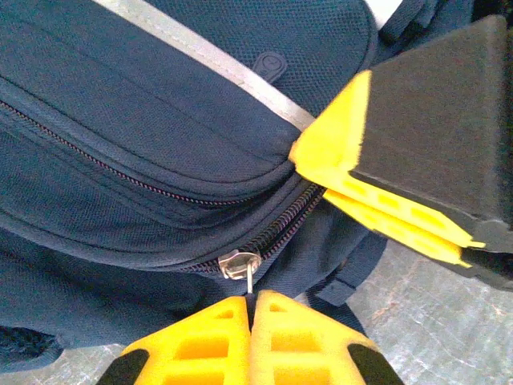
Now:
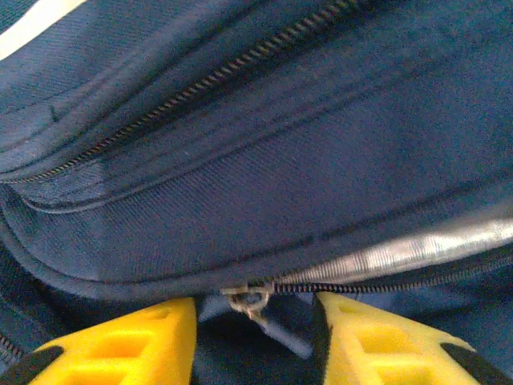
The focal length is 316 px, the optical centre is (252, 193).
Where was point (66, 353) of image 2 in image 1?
on the gripper
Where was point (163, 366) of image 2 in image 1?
on the gripper
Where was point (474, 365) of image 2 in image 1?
on the gripper
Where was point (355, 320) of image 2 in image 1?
on the gripper
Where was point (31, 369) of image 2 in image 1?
on the gripper
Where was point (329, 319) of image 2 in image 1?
on the gripper
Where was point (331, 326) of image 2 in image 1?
on the gripper
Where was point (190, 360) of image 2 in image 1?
on the gripper
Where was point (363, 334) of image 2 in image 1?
on the gripper
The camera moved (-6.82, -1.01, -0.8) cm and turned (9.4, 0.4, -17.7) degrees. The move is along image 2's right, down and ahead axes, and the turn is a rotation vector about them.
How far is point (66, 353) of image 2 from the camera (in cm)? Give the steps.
Same point in image 1: it moves with the camera, so can't triangulate
Estimated depth ≈ 6.2 cm
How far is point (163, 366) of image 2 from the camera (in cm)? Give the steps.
Same point in image 1: it moves with the camera, so can't triangulate
Estimated depth ≈ 6.2 cm
